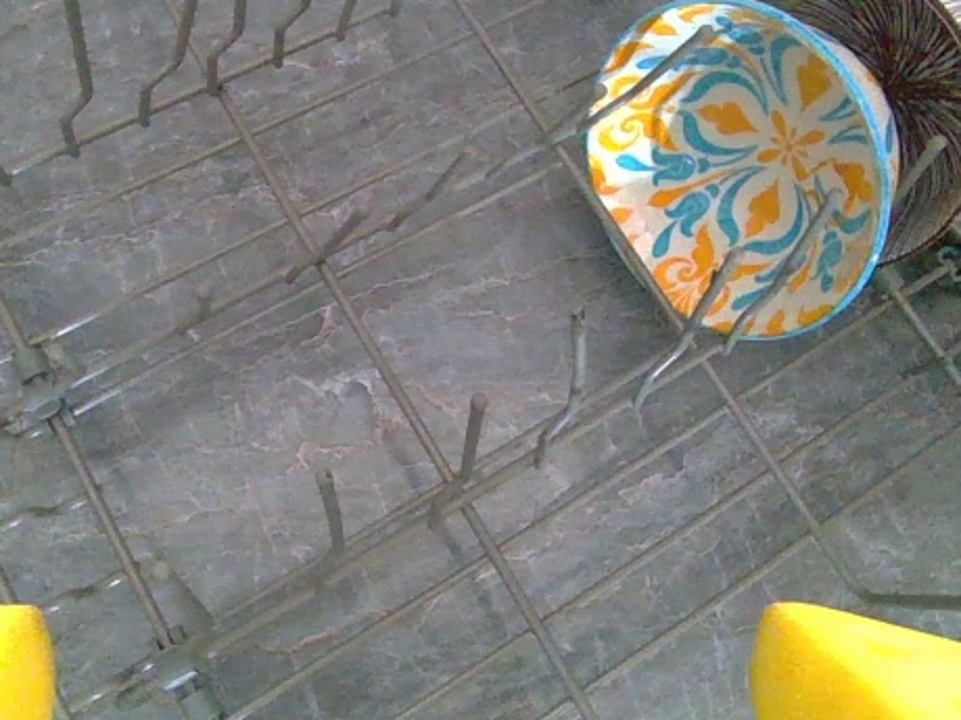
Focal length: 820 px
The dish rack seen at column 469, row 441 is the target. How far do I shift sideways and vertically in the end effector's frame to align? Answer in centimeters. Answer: right 2.7 and down 10.8
